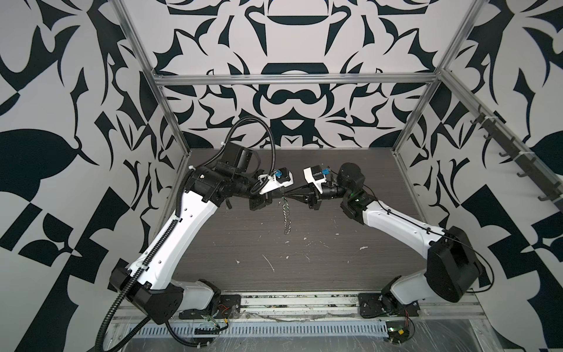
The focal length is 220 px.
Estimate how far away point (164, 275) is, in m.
0.41
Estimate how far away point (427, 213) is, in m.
1.03
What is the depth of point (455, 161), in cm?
86.0
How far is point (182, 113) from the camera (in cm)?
109.4
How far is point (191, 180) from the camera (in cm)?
46.3
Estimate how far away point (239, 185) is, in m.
0.54
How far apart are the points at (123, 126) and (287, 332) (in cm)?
89.2
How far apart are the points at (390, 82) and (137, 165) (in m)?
1.11
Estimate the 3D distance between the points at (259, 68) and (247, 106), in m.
0.20
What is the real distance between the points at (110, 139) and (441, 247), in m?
0.95
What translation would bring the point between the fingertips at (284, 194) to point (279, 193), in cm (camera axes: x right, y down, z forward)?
-1.5, -0.6, -2.8
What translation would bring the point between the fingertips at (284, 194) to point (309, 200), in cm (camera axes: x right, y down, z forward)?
7.5, 1.9, -0.5
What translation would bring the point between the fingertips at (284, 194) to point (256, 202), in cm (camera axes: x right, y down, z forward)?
-7.4, 1.3, -7.7
